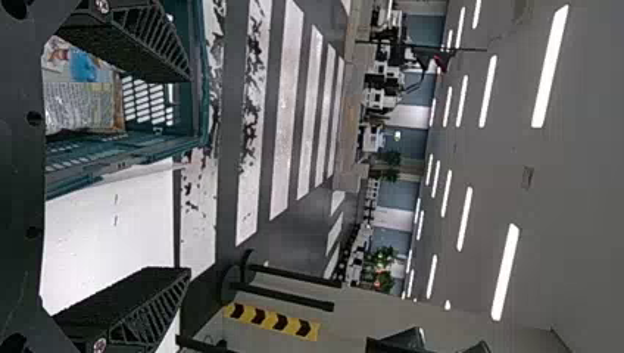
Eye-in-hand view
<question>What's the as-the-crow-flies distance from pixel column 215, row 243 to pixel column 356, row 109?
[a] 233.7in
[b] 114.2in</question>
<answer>[a] 233.7in</answer>
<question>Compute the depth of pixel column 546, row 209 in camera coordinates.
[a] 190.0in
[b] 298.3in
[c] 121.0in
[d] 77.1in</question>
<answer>[c] 121.0in</answer>
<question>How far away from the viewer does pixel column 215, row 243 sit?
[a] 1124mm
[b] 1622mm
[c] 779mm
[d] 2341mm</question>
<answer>[d] 2341mm</answer>
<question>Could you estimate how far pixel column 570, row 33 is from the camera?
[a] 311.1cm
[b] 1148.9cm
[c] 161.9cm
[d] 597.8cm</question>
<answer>[a] 311.1cm</answer>
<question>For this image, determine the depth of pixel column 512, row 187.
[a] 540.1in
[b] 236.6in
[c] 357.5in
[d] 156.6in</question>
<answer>[d] 156.6in</answer>
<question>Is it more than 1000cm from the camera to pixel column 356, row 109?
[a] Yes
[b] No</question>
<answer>[b] No</answer>
